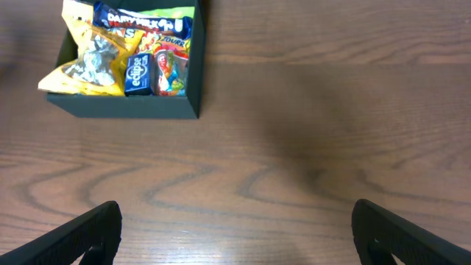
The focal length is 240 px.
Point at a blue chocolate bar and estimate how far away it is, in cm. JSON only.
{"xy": [140, 80], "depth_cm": 34.0}
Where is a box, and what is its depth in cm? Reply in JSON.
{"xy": [146, 107], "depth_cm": 34.2}
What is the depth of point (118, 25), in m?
0.36
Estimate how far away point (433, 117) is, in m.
0.36
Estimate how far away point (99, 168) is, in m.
0.36
